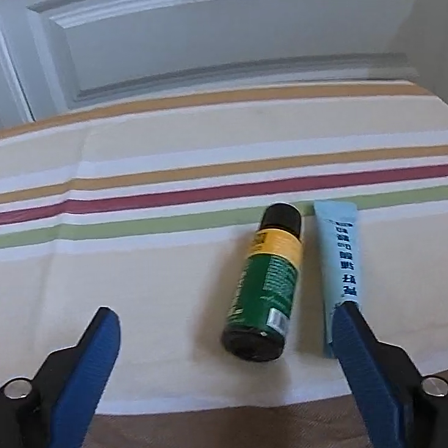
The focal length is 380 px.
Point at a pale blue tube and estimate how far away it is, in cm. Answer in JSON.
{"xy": [337, 222], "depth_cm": 17.6}
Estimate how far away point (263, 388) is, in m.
0.128
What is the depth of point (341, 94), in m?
0.282
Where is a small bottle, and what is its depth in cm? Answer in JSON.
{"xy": [255, 330], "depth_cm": 12.5}
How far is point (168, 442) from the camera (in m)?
0.115
